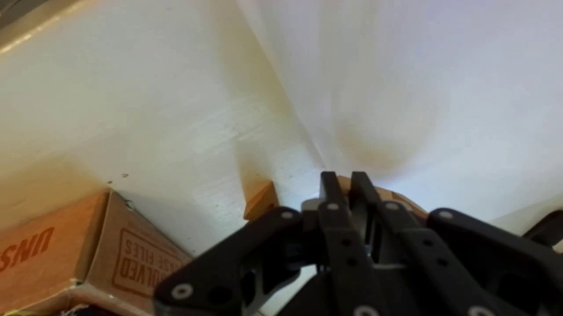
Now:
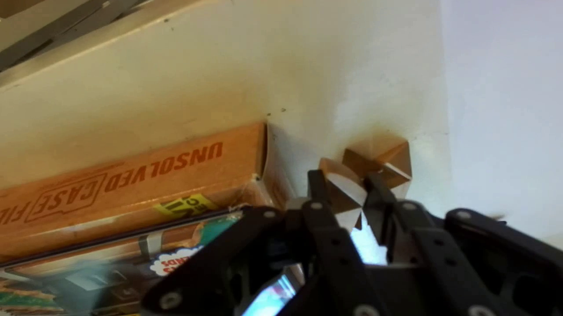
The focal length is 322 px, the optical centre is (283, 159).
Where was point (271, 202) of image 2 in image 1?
[111, 297]
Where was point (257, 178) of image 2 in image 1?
[79, 282]
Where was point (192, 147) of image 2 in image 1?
[22, 236]
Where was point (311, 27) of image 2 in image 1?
[114, 89]
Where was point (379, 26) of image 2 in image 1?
[199, 75]
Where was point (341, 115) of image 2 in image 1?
[197, 168]
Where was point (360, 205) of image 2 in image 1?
moved
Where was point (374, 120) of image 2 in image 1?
[239, 167]
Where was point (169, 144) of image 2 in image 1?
[4, 229]
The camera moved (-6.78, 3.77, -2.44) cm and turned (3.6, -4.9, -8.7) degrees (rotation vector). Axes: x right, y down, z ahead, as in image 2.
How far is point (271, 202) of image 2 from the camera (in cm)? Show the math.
Same point in image 1: (111, 297)
Lens distortion: small
Without the rotation = (111, 297) rotated by (-3.6, 4.9, 8.7) degrees = (121, 289)
Shift in x = 121 - 271 = -150 px
Pixels from centre = 121 - 283 = -162 px
Depth = (focal length * move right - pixels from centre * move ahead) / shift = (322 * (-6.78) - (-162) * (-2.44)) / (-150) = (-2183.16 - 395.28) / (-150) = -2578.44 / (-150) = 17.2 cm
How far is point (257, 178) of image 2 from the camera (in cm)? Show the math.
Same point in image 1: (79, 282)
Lens distortion: small
Without the rotation = (79, 282) rotated by (-3.6, 4.9, 8.7) degrees = (95, 269)
Shift in x = 95 - 257 = -162 px
Pixels from centre = 95 - 283 = -188 px
Depth = (focal length * move right - pixels from centre * move ahead) / shift = (322 * (-6.78) - (-188) * (-2.44)) / (-162) = (-2183.16 - 458.72) / (-162) = -2641.88 / (-162) = 16.3 cm
